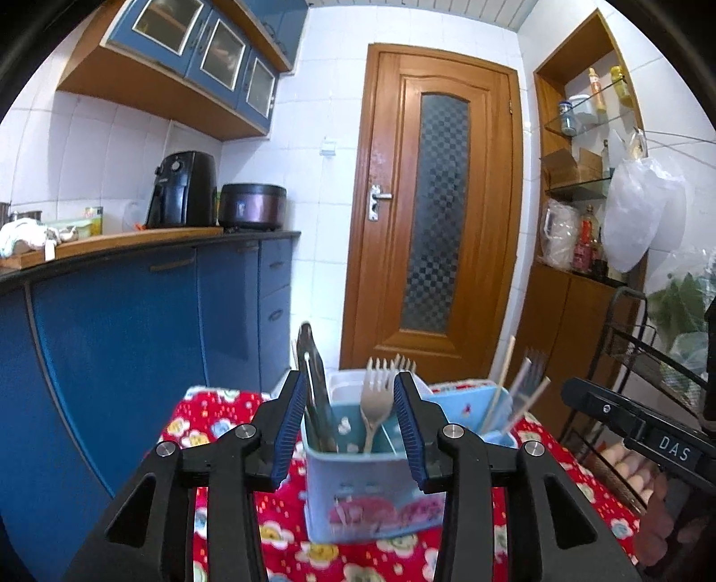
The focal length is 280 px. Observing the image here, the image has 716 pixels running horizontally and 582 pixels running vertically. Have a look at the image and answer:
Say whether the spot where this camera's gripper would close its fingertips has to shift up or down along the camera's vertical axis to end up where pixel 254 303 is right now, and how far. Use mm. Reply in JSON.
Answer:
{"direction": "up", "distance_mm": 49}

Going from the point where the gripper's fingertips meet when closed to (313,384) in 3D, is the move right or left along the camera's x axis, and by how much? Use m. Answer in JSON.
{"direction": "left", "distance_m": 0.028}

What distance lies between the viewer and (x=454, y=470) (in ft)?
0.20

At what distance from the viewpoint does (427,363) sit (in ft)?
4.82

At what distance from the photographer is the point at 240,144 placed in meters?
1.26

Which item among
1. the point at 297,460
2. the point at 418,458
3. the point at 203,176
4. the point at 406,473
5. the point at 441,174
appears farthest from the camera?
the point at 441,174

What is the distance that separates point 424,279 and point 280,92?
1315mm

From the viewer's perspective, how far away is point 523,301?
4.024 ft

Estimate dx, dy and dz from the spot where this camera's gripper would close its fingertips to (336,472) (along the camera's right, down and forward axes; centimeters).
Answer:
(-1.0, 7.1, 2.4)

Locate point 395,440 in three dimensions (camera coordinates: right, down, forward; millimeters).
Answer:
(39, 119, 224)

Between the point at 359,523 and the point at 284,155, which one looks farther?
the point at 284,155

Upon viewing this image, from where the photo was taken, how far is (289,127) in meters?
1.22

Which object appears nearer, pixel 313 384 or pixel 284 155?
pixel 313 384

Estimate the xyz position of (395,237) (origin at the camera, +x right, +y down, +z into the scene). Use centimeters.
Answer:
(21.0, -33.8, 131.8)

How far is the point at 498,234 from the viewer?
123.8 cm

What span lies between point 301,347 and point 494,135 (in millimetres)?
1501

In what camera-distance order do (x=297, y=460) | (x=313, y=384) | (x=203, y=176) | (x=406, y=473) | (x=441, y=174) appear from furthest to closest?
(x=441, y=174) → (x=203, y=176) → (x=297, y=460) → (x=313, y=384) → (x=406, y=473)

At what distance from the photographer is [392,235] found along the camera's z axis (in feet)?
4.32

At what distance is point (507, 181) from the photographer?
1154 mm

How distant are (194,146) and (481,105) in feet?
4.89

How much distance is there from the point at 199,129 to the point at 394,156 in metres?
0.99

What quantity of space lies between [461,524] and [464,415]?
0.733 ft

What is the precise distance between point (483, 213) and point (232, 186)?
3.886 feet

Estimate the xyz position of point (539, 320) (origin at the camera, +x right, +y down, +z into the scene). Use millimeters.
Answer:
(818, 61, 1016)

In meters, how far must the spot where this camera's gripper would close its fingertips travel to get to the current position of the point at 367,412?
0.09

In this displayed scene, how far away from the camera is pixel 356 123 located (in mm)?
1183

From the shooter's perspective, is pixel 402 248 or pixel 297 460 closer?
pixel 297 460
